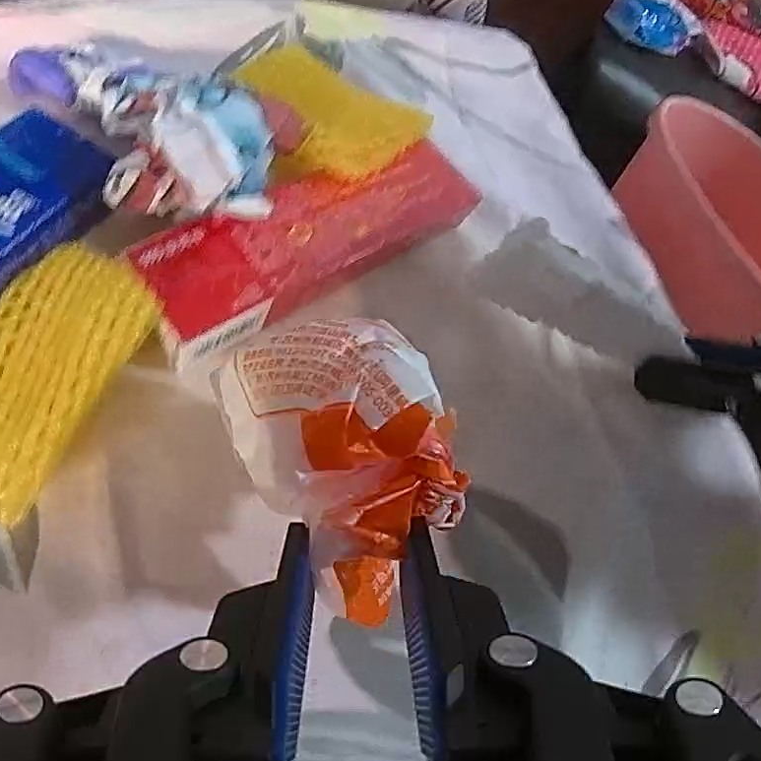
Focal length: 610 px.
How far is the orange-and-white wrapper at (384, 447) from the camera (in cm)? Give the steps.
Actual size: about 4.1 cm
Endpoints: (272, 507), (450, 413)
Apparent size = sqrt((450 - 272)^2 + (507 - 413)^2) = 201 px
Depth = focal length * actual size / apparent size = 610 * 4.1 / 201 = 12.4 cm
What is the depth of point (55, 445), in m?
0.156
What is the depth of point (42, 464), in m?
0.152
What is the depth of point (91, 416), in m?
0.177
